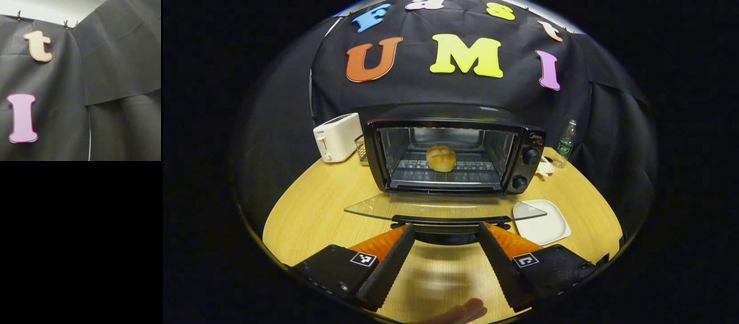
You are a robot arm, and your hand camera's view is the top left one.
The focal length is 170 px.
[request] How far away does the point at (38,0) sit from the point where this was shot? Use a full sentence.
[reply] The image puts the point at (38,0) at a depth of 1.86 m.
[request] How far away does the point at (52,24) sit from the point where this was shot? Use a full sentence.
[reply] The image puts the point at (52,24) at a depth of 1.35 m.
[request] How far away does the point at (64,22) sit from the point where this was shot? Use a full sentence.
[reply] The image puts the point at (64,22) at a depth of 1.48 m.
[request] How far away does the point at (1,3) sit from the point where this was shot? Use a full sentence.
[reply] The image puts the point at (1,3) at a depth of 1.34 m.
